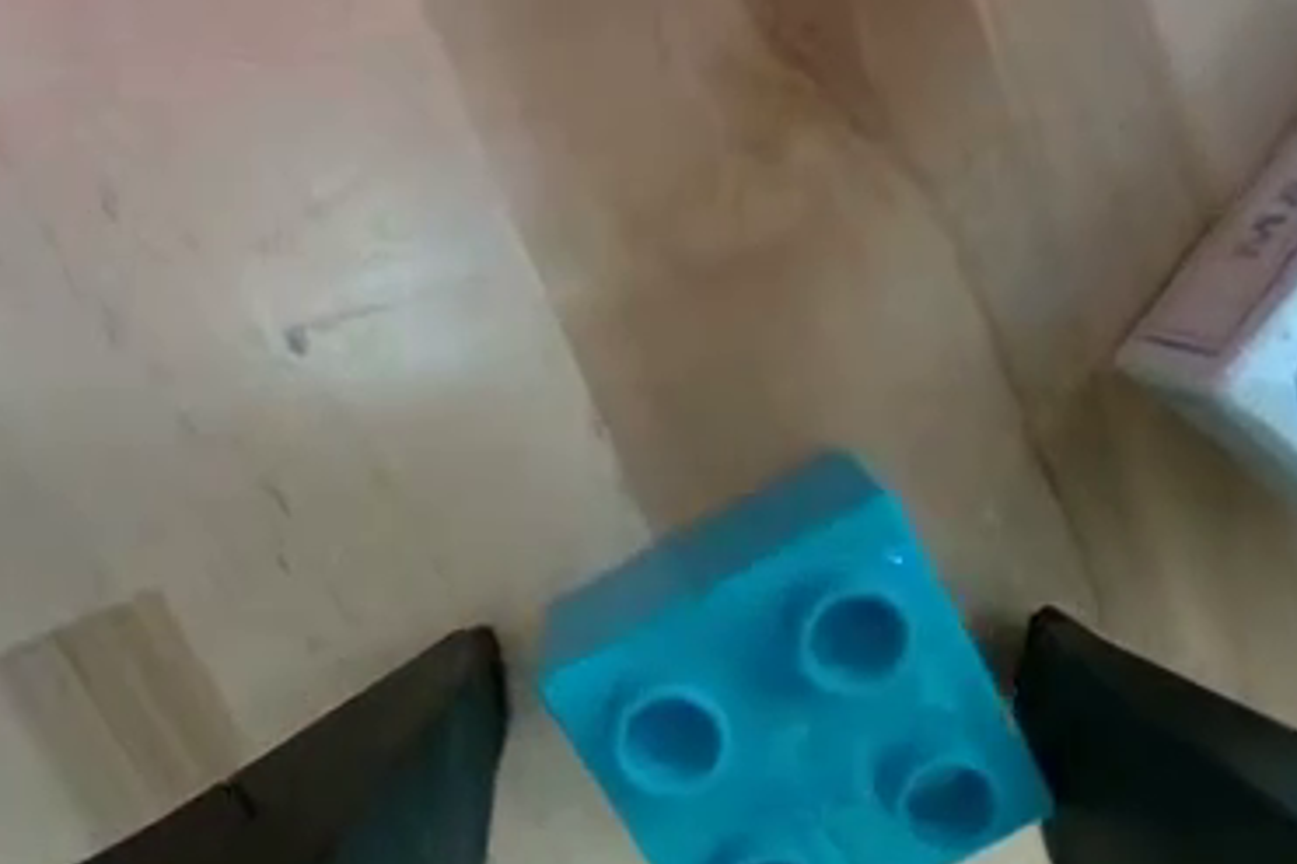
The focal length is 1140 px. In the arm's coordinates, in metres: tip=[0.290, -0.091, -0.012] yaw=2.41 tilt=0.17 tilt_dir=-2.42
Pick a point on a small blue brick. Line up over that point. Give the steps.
Small blue brick: pixel (784, 753)
Spot straight below the gripper: (781, 681)
Error right in the picture ≈ -0.003 m
Error up in the picture ≈ 0.002 m
Picture right, in the arm's axes = (cos(yaw), sin(yaw)) = (cos(2.41), sin(2.41)) = (-0.744, 0.668)
Picture up, in the arm's axes = (-sin(yaw), cos(yaw)) = (-0.668, -0.744)
Move = error right × picture right + error up × picture up = -0.003 × (-0.744, 0.668) + 0.002 × (-0.668, -0.744) = (0.001, -0.003) m
Goal = tip + move = (0.290, -0.091) + (0.001, -0.003) = (0.291, -0.094) m
Length of the move = √(0.001² + (-0.003)²) = 0.003 m
Lined up to begin with (within 0.02 m)? 0.003 < 0.02, so yes
